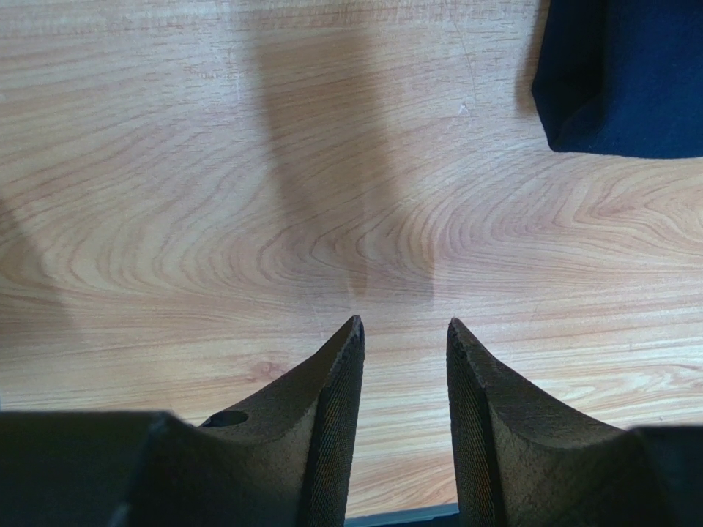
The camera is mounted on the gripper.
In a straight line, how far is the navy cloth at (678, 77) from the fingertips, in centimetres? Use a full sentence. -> The separation between the fingertips and the navy cloth at (678, 77) measures 9.7cm.
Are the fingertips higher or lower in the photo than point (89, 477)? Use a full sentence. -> The fingertips are higher in the photo.
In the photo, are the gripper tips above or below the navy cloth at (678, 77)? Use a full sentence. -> In the photo, the gripper tips are below the navy cloth at (678, 77).
